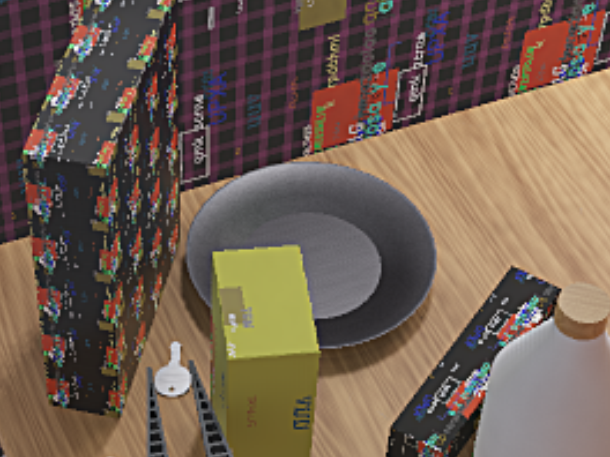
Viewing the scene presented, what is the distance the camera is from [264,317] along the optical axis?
1171 millimetres

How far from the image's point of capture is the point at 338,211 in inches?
57.97

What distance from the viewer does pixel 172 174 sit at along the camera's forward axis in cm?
135.8

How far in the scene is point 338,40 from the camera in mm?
1840

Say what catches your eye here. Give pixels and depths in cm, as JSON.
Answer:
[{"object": "plate", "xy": [340, 241], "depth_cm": 145.3}, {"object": "box", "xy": [264, 368], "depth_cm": 115.8}]

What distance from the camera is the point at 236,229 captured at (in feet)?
4.758

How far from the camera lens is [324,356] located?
1375 millimetres

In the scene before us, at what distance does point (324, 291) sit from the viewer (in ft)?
4.641

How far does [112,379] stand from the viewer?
1288 mm
